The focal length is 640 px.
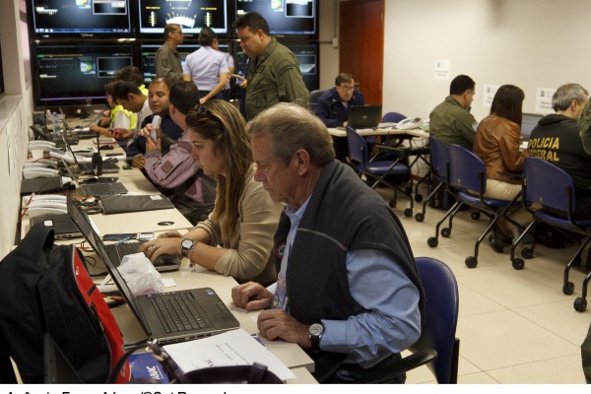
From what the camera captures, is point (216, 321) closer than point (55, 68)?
Yes

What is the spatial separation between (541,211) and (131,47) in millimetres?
5755

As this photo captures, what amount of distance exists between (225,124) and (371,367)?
1.16m

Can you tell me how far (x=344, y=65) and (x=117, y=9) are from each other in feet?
10.7

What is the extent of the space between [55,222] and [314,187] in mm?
1658

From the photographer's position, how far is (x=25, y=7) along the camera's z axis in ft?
25.4

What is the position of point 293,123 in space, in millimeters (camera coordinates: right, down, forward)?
(-7, -209, 1834)

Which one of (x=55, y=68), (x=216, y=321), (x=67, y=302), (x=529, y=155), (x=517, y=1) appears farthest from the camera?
(x=55, y=68)

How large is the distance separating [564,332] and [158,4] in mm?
6540

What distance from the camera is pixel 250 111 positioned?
17.2ft

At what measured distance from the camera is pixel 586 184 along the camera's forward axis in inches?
175

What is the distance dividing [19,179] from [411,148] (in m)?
4.04

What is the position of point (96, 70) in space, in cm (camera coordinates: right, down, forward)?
(-253, -161, 819)

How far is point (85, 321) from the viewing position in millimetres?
1364

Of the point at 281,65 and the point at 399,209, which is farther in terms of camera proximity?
the point at 399,209

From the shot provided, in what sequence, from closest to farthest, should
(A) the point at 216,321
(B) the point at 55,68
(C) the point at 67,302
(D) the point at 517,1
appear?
(C) the point at 67,302 < (A) the point at 216,321 < (D) the point at 517,1 < (B) the point at 55,68

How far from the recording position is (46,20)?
7855 mm

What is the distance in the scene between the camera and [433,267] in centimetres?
206

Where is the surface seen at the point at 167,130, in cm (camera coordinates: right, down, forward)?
(-91, -48, 462)

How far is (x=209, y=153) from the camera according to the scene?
2561 millimetres

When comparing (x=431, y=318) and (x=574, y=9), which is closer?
(x=431, y=318)

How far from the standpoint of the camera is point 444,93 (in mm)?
7312

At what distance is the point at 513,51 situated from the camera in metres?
6.31
